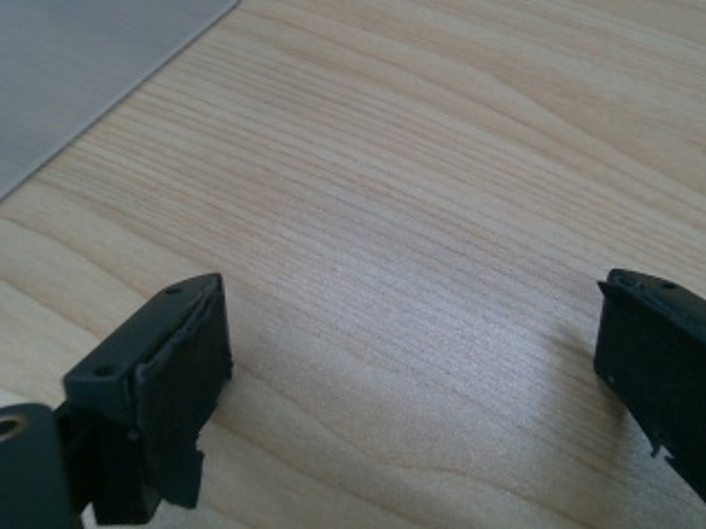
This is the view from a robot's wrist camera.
**Question:** Is the box wall at column 27, row 100 less than 23 cm away from where the picture was taken?
**Answer:** yes

**Question:** Is the point at column 67, row 333 less than 20 cm away from where the picture was taken?
**Answer:** yes

**Question:** Is the point at column 704, row 199 less than 8 cm away from where the picture was taken?
**Answer:** no

**Question:** Is the point at column 537, row 492 less than 20 cm away from where the picture was taken?
**Answer:** yes

**Question:** Is the point at column 667, row 400 less than 10 cm away from where the picture was taken?
**Answer:** yes

**Question:** Is the point at column 296, row 38 less than 32 cm away from where the picture was taken?
**Answer:** yes

**Question:** how far away is the point at column 129, row 353 from the camera in this shot
**Answer:** 6.3 cm

**Question:** The point at column 153, row 274 is how far from the camera?
**Answer:** 11.5 cm

